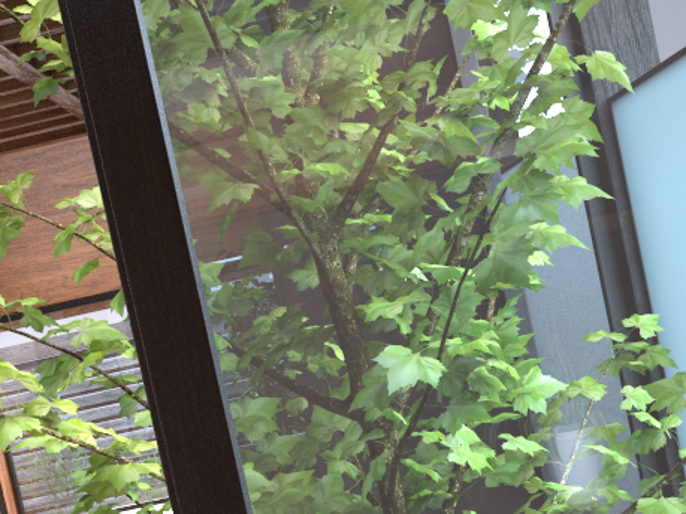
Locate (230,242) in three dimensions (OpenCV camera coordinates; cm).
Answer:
(-8, -1, 93)

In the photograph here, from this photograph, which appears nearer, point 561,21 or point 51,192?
point 561,21

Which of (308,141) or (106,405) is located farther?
(106,405)

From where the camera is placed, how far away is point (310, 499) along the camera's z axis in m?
0.93

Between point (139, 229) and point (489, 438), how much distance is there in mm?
284

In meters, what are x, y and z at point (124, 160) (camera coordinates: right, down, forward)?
(-0.15, -0.07, 0.91)

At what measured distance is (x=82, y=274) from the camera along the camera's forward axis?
7.84ft

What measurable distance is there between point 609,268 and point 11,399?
8.83 m

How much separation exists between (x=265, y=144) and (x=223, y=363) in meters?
0.16

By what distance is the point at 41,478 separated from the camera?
931cm

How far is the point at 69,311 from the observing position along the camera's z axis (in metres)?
9.33

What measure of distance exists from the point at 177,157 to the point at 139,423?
3.42ft

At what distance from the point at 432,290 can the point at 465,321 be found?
0.10 ft

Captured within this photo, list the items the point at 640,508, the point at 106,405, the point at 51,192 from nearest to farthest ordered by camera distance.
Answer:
1. the point at 640,508
2. the point at 51,192
3. the point at 106,405

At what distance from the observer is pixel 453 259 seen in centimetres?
93

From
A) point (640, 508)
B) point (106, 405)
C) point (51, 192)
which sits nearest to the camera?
point (640, 508)

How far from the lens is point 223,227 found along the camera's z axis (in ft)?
3.05

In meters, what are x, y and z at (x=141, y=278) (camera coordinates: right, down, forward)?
(-0.14, 0.01, 0.91)

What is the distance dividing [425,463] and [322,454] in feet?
0.24

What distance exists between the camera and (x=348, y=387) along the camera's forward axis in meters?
0.93

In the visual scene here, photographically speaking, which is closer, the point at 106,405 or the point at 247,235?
the point at 247,235

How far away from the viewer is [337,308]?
0.93 meters

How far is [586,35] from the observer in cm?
93
